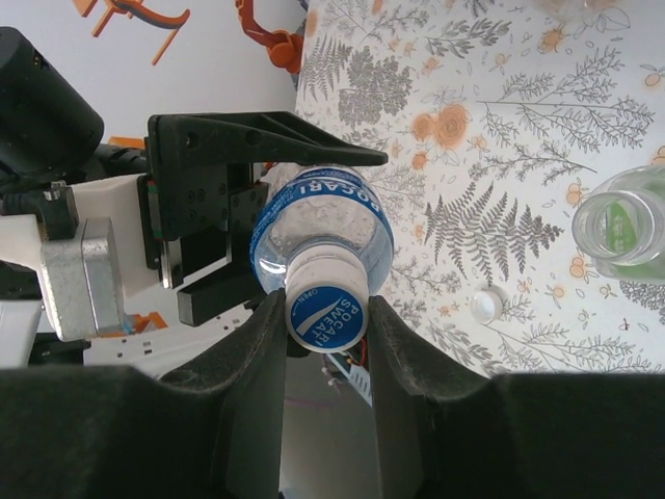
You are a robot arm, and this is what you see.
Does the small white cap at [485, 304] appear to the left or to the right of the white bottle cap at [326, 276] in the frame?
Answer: right
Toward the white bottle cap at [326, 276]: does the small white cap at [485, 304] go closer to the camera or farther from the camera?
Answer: closer
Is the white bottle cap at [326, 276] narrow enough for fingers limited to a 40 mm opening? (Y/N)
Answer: Y.
